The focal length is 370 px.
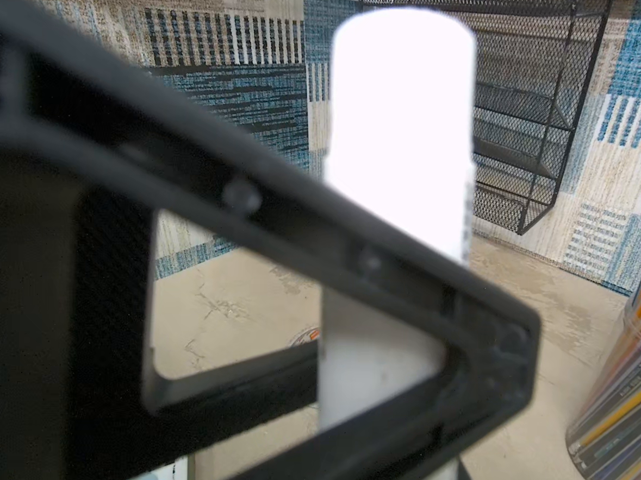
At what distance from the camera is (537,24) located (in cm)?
49.8

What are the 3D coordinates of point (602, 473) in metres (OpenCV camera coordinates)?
(0.227, 0.177, 0.256)

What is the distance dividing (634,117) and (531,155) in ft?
0.466

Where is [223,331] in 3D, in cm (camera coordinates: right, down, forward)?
(-10.8, 10.1, 45.3)

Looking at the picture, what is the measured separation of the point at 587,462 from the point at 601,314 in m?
0.251

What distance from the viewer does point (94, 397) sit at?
7.0 centimetres

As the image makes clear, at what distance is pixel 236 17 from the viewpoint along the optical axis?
573 mm

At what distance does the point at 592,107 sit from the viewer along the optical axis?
481 mm

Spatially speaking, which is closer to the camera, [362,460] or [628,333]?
[362,460]

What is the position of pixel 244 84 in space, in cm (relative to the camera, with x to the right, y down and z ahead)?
(-11.2, -22.6, 61.2)

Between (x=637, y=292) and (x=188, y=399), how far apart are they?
0.293m

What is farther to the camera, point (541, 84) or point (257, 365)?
point (541, 84)

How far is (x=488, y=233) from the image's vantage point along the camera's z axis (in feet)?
2.095

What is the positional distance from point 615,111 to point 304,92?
499mm

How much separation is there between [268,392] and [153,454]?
0.87 inches

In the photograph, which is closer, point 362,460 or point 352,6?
point 362,460

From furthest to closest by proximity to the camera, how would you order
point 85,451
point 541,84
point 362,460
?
point 541,84
point 85,451
point 362,460

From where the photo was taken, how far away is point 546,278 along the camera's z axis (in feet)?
1.702

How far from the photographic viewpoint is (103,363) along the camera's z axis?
0.230 feet

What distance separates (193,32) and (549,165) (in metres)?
0.539

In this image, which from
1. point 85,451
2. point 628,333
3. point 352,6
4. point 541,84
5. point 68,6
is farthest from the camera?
point 352,6

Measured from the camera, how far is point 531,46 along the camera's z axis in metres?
0.516

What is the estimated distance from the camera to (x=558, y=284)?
19.94 inches
